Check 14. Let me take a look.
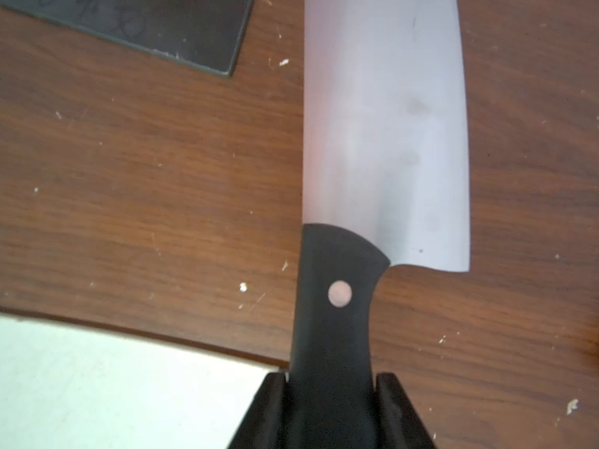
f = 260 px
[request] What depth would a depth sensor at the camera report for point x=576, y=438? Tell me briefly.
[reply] 15.8 cm from the camera.
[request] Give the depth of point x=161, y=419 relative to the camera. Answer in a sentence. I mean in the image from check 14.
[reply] I'd say 15.9 cm.
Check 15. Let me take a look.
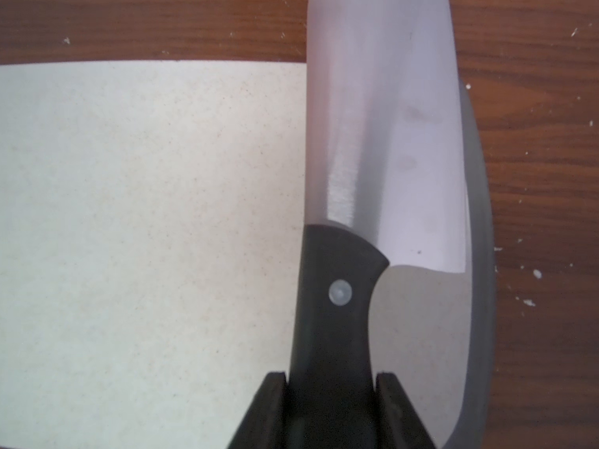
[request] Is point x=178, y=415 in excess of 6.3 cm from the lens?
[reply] Yes.
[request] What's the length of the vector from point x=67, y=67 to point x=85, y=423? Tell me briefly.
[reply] About 21.3 cm.
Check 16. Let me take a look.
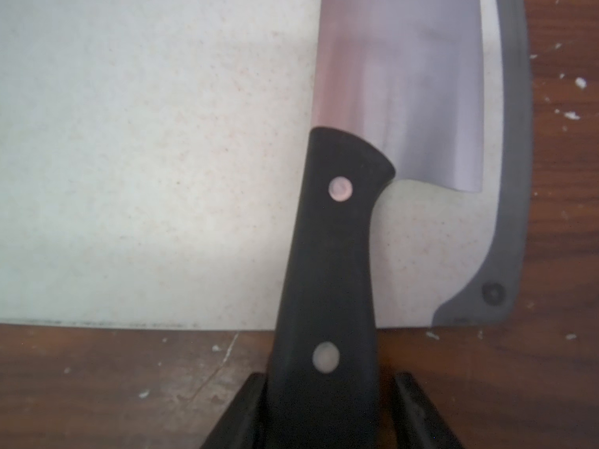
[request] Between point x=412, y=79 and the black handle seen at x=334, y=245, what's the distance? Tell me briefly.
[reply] Approximately 7.4 cm.
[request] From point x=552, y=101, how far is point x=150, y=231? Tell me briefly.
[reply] Best guess: 18.3 cm.
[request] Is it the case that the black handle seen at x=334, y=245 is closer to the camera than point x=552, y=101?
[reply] Yes.
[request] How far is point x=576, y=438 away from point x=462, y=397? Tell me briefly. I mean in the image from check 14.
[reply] Looks like 8.4 cm.
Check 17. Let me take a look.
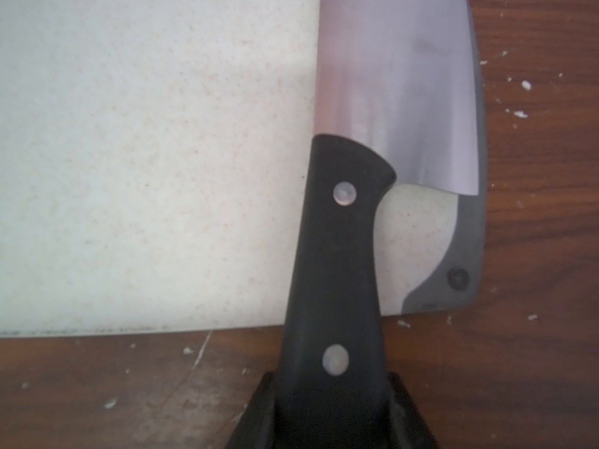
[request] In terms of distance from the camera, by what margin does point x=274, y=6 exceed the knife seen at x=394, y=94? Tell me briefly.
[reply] Something like 2.7 cm.
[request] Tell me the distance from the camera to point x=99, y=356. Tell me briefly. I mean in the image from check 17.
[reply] Roughly 10.7 cm.
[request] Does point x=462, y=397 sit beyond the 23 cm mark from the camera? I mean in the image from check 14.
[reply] No.
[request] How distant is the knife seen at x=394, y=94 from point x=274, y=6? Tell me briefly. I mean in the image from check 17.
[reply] Around 7.7 cm, point to point.
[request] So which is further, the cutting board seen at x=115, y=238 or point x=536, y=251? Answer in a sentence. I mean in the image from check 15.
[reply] The cutting board seen at x=115, y=238 is farther.
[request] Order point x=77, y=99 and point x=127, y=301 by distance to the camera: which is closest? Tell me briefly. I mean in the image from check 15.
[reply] Point x=127, y=301.
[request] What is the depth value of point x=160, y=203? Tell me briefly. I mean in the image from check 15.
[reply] Roughly 17.0 cm from the viewpoint.
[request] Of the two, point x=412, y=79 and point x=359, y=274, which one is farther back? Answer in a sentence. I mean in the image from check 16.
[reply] Point x=412, y=79 is further away.
